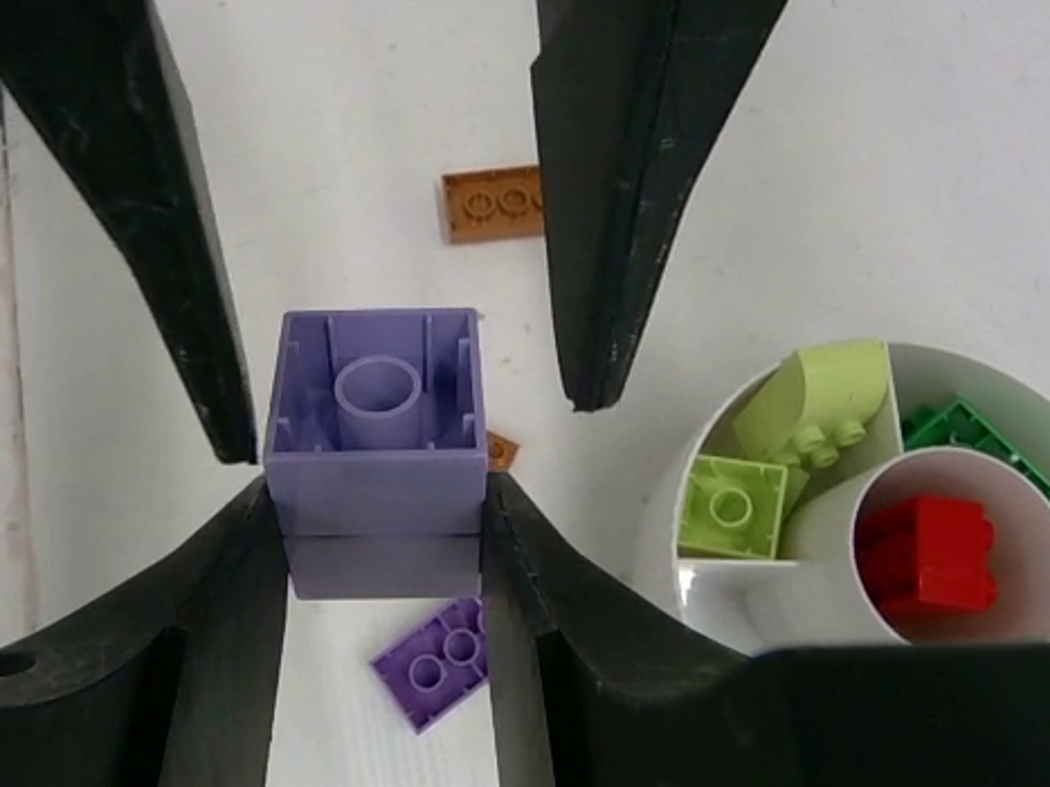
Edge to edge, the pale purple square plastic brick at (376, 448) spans 3.1 cm.
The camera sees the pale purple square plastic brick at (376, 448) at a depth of 13.7 cm.
